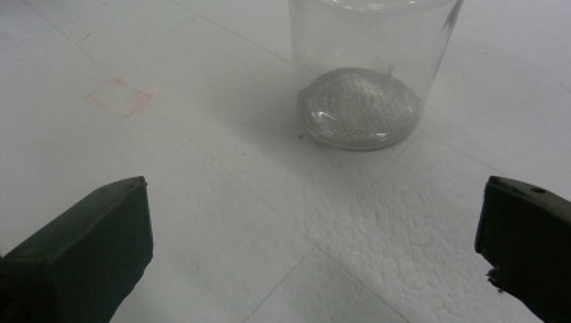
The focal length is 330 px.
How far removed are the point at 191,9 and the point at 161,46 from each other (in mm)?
56

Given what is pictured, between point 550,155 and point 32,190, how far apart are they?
28.4 cm

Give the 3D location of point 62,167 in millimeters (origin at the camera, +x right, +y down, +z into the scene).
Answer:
(-132, 4, 192)

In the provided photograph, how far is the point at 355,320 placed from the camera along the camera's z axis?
132 millimetres

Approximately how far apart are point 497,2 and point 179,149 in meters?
0.269

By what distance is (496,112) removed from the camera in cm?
19.3

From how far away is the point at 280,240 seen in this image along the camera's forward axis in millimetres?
155

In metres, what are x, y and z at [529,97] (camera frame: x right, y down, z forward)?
(0.147, -0.038, 0.199)

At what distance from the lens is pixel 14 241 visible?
165 millimetres

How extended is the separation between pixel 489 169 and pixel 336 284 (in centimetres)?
10.1

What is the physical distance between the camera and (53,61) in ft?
0.853

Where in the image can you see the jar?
[368, 61]

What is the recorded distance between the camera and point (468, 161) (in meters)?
0.174

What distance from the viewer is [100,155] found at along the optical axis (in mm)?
196

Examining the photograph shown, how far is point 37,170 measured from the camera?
0.192 meters

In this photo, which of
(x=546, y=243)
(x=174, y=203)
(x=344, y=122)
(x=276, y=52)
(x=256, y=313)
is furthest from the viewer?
(x=276, y=52)

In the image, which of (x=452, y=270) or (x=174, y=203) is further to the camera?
(x=174, y=203)

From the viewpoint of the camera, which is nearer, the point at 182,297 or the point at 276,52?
the point at 182,297
